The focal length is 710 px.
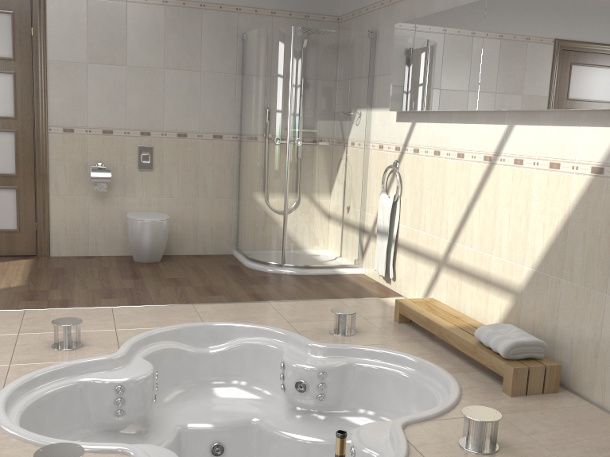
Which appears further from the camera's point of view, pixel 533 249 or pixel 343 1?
pixel 343 1

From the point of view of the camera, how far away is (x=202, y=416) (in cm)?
377

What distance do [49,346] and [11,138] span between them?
8.75 ft

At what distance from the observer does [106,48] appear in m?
5.76

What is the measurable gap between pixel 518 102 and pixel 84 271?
343 centimetres

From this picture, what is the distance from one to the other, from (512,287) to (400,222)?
1447 millimetres

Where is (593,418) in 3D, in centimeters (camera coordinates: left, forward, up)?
(-123, 296, -81)

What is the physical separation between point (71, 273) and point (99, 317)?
1274 mm

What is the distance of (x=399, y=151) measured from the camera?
510 centimetres

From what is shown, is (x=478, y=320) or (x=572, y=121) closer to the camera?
(x=572, y=121)

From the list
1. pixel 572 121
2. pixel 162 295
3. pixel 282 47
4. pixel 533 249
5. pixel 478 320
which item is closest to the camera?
pixel 572 121

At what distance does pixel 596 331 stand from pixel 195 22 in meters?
4.19

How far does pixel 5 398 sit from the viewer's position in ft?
9.41

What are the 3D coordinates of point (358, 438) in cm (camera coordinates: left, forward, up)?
(-21, 278, -84)

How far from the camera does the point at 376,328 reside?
13.7 feet

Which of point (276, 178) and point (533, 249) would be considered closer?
point (533, 249)

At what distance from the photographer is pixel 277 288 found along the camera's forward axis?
5.11 metres

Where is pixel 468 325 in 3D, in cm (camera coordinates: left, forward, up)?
(-89, 382, -53)

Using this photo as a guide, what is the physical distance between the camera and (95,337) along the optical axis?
3774mm

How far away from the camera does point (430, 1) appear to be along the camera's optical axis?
184 inches

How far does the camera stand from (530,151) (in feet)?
11.8

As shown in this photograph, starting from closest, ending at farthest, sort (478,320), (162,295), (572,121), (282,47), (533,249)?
(572,121)
(533,249)
(478,320)
(162,295)
(282,47)

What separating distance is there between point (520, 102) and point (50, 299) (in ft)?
10.1
